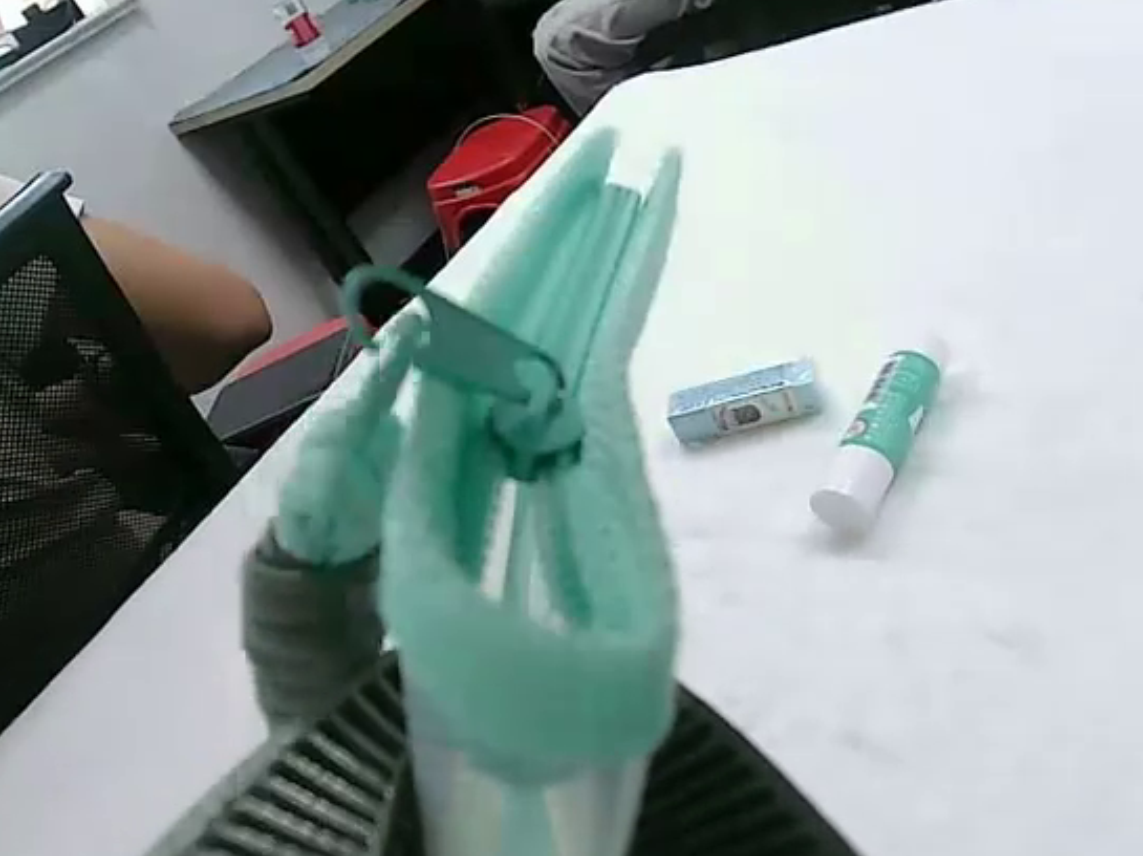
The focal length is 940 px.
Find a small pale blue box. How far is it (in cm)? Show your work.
Position in the image: (743, 401)
Endpoints: (668, 423), (816, 383)
Size in the image = √((816 - 668)² + (423 - 383)²) = 153 px
Actual size ≈ 5.6 cm
Depth = focal length · actual size / size in the image = 940 · 5.6 / 153 = 34.4 cm
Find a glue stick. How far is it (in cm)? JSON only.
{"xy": [881, 437], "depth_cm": 29.9}
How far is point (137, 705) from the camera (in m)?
0.401
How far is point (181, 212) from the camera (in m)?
2.384
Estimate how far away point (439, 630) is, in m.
0.093
